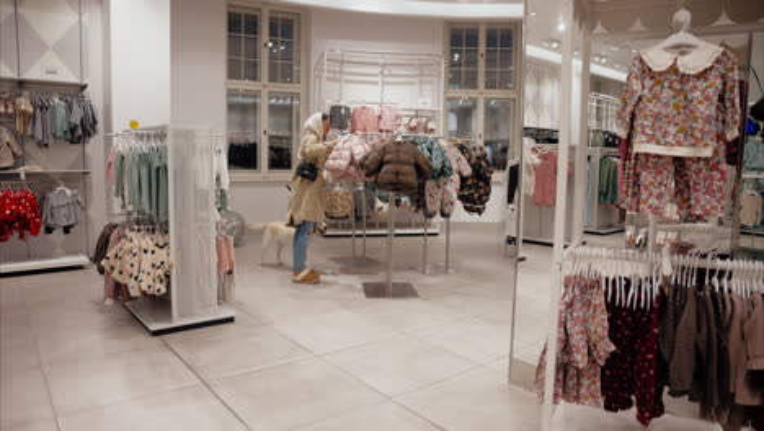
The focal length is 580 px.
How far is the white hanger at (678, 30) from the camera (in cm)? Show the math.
Edges: (660, 41), (702, 41)
Real span ≈ 18.1 cm
Span in the image = 702 − 660 = 42 px
Distance = focal length × real span ÷ span in the image = 580 × 18.1 ÷ 42 = 250.0 cm
